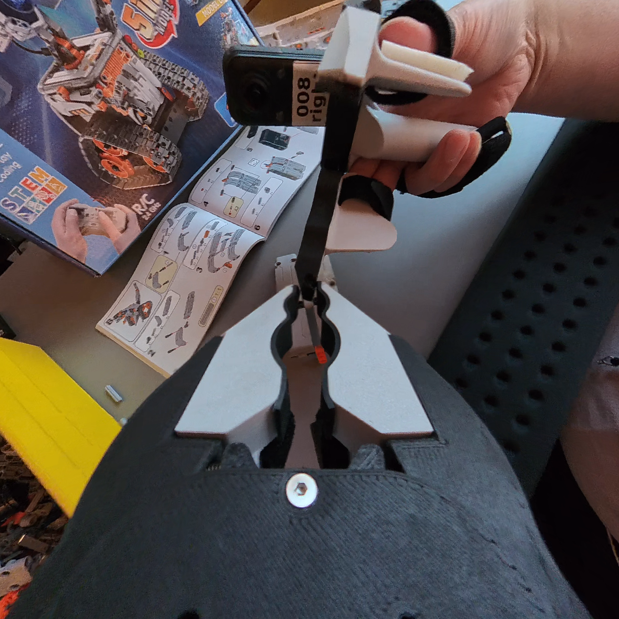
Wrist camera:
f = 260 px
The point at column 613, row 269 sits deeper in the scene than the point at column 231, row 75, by 0.03 meters.
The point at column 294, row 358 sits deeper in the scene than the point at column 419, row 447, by 0.19 meters.
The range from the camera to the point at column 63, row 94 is 0.23 meters.
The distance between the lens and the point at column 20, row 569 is 0.21 meters.
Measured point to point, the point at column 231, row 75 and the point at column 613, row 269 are 0.33 meters apart.
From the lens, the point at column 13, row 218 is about 0.23 meters away.
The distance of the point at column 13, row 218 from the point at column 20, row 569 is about 0.29 meters.
